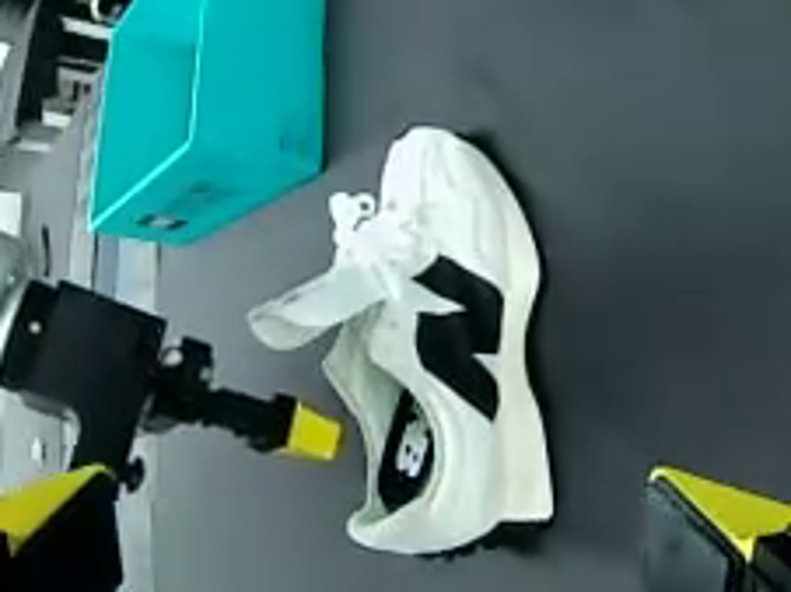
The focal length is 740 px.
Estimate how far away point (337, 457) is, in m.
0.63
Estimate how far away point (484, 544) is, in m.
0.47
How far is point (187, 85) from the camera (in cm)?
104.6
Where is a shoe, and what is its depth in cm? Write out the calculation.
Position in the image: (425, 296)
Edge pixels: (352, 197), (507, 523)
Span in pixels = √((507 - 352)² + (523 - 197)²) = 361 px
True span ≈ 23.5 cm
Distance from the camera = focal length × true span / span in pixels = 740 × 23.5 / 361 = 48.2 cm
